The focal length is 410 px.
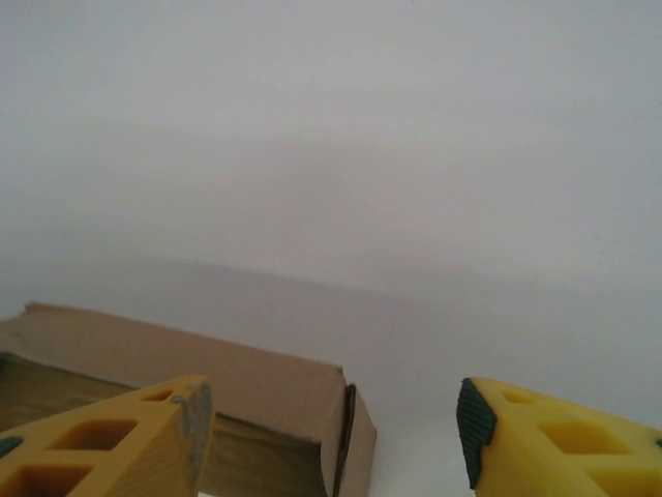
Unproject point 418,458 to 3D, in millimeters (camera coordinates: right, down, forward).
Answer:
(45, 110, 211)

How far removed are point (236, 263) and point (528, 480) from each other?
24.5 cm

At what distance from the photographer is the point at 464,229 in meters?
0.27

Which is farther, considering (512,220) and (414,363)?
(512,220)

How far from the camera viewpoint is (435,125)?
315 mm

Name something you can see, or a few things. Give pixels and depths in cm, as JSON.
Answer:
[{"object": "box", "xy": [271, 385], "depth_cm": 13.8}]

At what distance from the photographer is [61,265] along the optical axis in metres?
0.31

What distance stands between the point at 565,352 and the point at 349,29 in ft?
1.11

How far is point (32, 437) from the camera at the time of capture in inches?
2.55

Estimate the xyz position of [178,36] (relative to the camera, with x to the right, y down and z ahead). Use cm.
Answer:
(-16.8, -22.9, 43.4)

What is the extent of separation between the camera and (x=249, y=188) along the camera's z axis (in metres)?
0.32

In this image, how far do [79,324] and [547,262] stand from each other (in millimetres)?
254

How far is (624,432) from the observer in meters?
0.07

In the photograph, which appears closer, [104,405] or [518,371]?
[104,405]

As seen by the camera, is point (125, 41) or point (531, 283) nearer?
point (531, 283)

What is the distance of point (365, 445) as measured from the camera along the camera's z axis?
185mm

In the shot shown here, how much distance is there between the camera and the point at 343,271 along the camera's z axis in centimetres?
26.9

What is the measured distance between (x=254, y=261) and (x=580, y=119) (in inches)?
10.23
